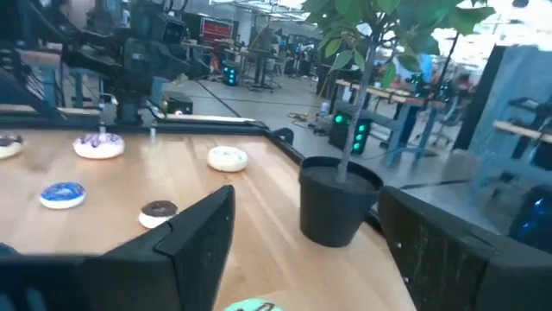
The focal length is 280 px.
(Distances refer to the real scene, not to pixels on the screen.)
Question: Measure the straight-line distance from the point at x=350, y=33 to the point at x=155, y=33. Answer in a sentence.
Answer: Between the point at x=350, y=33 and the point at x=155, y=33, the distance is 15.8 inches.

Question: Measure the straight-line distance from the point at x=161, y=123 to the point at x=153, y=172. Answer in a sentence.
Answer: Between the point at x=161, y=123 and the point at x=153, y=172, the distance is 10.5 inches.

Question: Measure the straight-line distance from the point at x=426, y=90 to the point at x=247, y=66. Answer in a sentence.
Answer: Between the point at x=426, y=90 and the point at x=247, y=66, the distance is 118.3 inches.

